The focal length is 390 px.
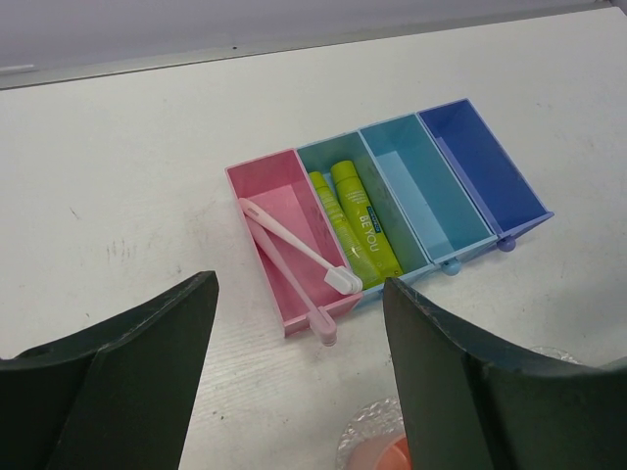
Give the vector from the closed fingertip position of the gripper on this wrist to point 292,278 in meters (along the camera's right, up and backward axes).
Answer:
(-0.012, -0.018, -0.202)

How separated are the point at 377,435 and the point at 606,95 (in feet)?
1.972

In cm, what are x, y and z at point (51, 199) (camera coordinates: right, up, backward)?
(-28.8, 4.5, -42.3)

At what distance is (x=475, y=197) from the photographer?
477mm

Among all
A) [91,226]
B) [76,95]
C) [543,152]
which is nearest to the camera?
[91,226]

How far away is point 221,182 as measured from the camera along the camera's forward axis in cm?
45.2

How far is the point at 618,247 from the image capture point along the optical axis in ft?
1.561

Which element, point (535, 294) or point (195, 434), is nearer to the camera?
point (195, 434)

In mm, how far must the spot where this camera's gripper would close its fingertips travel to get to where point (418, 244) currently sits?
241

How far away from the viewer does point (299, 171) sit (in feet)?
1.304

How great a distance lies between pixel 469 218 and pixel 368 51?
0.313 meters

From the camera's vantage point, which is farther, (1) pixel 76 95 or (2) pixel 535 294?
(1) pixel 76 95

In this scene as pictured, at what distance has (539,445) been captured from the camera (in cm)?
5.2

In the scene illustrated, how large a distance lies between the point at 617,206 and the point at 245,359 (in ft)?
1.672

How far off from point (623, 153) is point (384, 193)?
398 mm

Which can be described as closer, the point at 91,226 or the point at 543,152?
the point at 91,226

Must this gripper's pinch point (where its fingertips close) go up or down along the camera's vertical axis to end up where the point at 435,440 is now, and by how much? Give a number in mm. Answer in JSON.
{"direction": "down", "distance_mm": 28}

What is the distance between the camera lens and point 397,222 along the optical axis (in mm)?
390

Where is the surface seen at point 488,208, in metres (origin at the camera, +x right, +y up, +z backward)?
(0.218, 0.039, -0.473)

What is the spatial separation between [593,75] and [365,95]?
0.375 metres

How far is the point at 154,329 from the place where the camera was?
0.093 m

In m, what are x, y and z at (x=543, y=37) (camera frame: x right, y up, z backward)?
(0.375, 0.327, -0.616)

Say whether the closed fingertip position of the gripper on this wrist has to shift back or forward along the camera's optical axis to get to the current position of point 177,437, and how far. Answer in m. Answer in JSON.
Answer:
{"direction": "back", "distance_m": 0.039}

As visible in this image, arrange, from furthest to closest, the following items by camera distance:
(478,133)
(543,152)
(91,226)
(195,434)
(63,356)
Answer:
(543,152) > (478,133) > (91,226) > (195,434) > (63,356)

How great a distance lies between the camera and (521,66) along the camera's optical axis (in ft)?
1.920

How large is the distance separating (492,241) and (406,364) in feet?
0.995

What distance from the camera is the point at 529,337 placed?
0.418m
